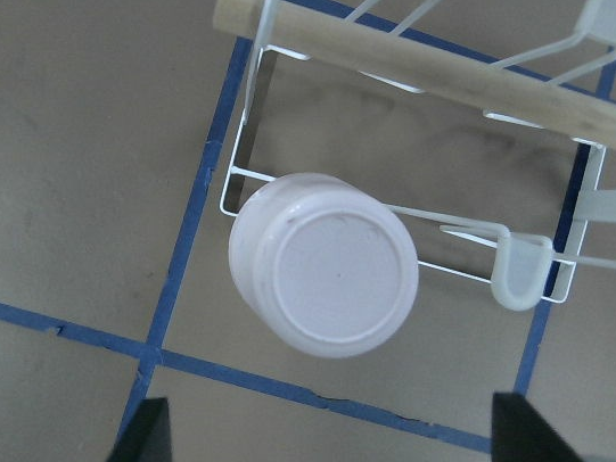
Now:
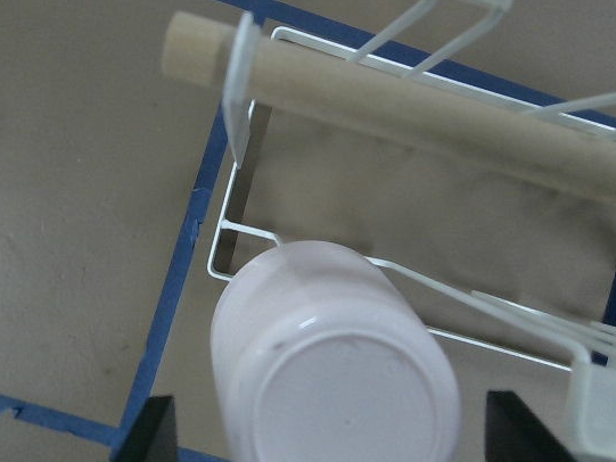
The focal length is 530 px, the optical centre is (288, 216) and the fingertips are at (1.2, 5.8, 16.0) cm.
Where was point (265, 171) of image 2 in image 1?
[267, 126]
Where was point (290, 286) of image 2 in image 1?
[296, 189]
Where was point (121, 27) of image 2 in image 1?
[142, 1]
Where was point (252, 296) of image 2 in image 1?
[267, 202]
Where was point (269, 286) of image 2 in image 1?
[279, 193]
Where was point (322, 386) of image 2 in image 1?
[321, 248]
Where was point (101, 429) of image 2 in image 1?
[131, 344]
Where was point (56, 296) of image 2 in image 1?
[91, 232]
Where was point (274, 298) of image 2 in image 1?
[285, 197]
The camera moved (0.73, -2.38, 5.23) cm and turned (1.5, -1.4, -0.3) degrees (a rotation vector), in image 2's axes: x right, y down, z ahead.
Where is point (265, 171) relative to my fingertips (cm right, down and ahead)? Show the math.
In image 1: (267, 126)
Lens distortion: small
Without the rotation = (267, 126) rotated by (-1.5, 1.4, 0.3) degrees = (280, 140)
Disparity in y = 140 − 171 = -31 px
Pixels from centre = 140 − 216 = -76 px
Depth = (focal length × move down − pixels from centre × move ahead) ÷ disparity = (530 × (-2.38) − (-76) × 5.23) ÷ (-31) = (-1261.4 − (-397.48)) ÷ (-31) = -863.92 ÷ (-31) = 27.9 cm
Right of the camera = (x − centre x) × depth ÷ focal length = (265 − 288) × 27.9 ÷ 530 = -1.2 cm
Down from the camera = (y − centre y) × depth ÷ focal length = (171 − 216) × 27.9 ÷ 530 = -2.4 cm
Offset = (right, down, depth) − fingertips = (-1.2, -2.4, 27.9) − (1.2, 5.8, 16.0) = (-2.4, -8.2, 11.9) cm
Between the fingers? no
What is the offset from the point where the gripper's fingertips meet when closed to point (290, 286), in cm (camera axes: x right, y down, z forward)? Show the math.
In image 1: (296, 189)
Lens distortion: small
Without the rotation = (296, 189) rotated by (-1.5, 1.4, 0.3) degrees = (309, 203)
Disparity in y = 203 − 286 = -83 px
Pixels from centre = 203 − 216 = -13 px
Depth = (focal length × move down − pixels from centre × move ahead) ÷ disparity = (530 × (-2.38) − (-13) × 5.23) ÷ (-83) = (-1261.4 − (-67.99)) ÷ (-83) = -1193.41 ÷ (-83) = 14.4 cm
Right of the camera = (x − centre x) × depth ÷ focal length = (290 − 288) × 14.4 ÷ 530 = 0.1 cm
Down from the camera = (y − centre y) × depth ÷ focal length = (286 − 216) × 14.4 ÷ 530 = 1.9 cm
Offset = (right, down, depth) − fingertips = (0.1, 1.9, 14.4) − (1.2, 5.8, 16.0) = (-1.1, -3.9, -1.6) cm
Between the fingers? no
